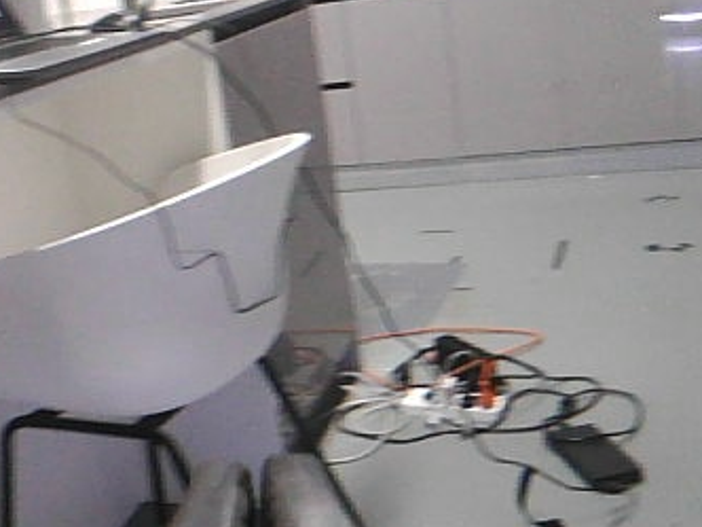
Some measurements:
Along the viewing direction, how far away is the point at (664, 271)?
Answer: I'd say 2.97 m.
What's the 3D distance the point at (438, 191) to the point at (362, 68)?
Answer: They're about 0.56 m apart.
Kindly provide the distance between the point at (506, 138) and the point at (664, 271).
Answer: My estimate is 1.25 m.
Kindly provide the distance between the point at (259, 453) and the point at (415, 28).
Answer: That's roughly 2.41 m.
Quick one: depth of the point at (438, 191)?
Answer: The depth is 4.11 m.
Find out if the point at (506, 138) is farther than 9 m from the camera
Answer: No
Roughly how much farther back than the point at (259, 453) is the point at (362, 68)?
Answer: 2.13 m.
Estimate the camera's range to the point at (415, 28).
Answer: Depth: 3.99 m.
